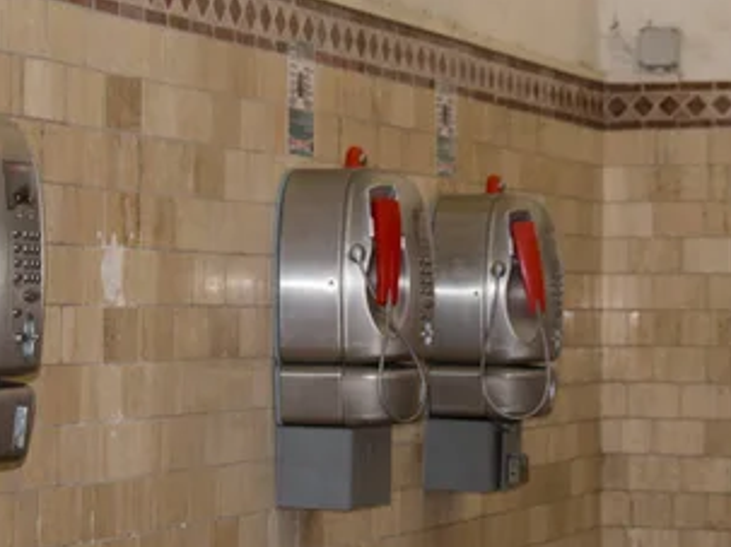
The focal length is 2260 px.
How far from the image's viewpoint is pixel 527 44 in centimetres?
848

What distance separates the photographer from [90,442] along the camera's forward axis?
5.50 m

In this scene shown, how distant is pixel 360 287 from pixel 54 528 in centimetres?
127

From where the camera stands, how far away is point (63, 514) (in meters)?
5.40

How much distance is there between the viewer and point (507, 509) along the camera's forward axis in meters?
8.21

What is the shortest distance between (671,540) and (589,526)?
345mm

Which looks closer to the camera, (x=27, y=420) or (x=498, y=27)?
(x=27, y=420)

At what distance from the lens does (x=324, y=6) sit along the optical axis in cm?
677

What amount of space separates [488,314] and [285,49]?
4.08 feet

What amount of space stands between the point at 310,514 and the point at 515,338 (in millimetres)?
1017

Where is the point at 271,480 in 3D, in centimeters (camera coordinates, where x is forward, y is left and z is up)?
(646, 27, -59)

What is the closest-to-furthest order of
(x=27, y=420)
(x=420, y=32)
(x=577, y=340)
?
(x=27, y=420) < (x=420, y=32) < (x=577, y=340)

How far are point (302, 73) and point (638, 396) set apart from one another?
120 inches

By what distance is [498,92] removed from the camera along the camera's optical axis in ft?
26.7

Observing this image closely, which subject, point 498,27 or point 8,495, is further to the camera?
point 498,27

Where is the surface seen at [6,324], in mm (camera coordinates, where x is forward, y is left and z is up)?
(4480, 718, -101)

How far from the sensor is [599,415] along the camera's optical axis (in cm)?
916

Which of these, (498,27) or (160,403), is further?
(498,27)

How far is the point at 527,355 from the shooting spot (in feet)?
23.9

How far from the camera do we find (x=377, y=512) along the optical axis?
7166 mm

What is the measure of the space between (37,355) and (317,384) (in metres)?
1.86

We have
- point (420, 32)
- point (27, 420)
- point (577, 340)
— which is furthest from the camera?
point (577, 340)

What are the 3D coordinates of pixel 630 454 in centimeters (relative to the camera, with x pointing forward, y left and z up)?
(918, -107, -73)
